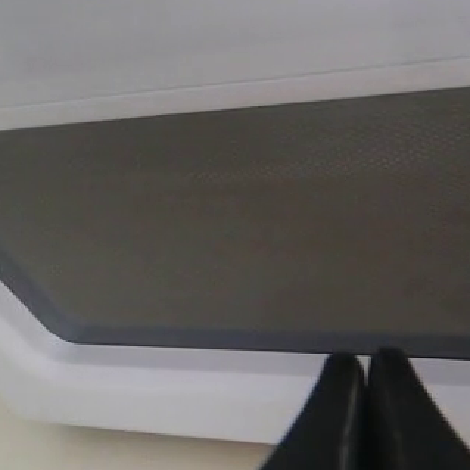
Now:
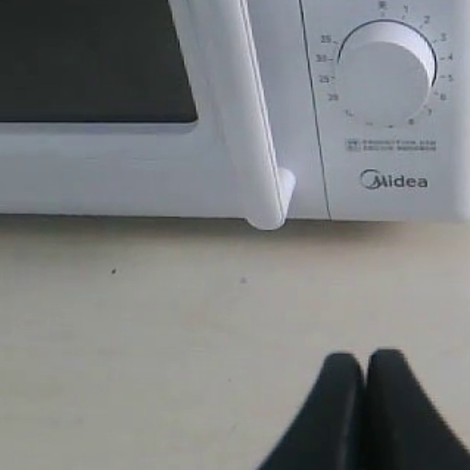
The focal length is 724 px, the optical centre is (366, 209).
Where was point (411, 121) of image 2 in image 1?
out of view
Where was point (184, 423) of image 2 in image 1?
out of view
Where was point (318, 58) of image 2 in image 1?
out of view
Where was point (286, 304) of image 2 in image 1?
out of view
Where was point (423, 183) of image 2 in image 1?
out of view
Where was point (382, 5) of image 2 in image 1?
out of view
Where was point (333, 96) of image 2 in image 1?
out of view
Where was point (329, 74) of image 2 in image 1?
out of view
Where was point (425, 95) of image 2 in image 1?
out of view
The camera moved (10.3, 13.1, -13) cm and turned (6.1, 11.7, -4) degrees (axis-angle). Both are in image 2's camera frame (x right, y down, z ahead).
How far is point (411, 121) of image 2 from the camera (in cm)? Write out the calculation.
In image 1: out of view, so can't triangulate
Estimated depth ≈ 35.2 cm
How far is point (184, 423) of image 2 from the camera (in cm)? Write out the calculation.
In image 1: out of view, so can't triangulate
Estimated depth ≈ 31.6 cm
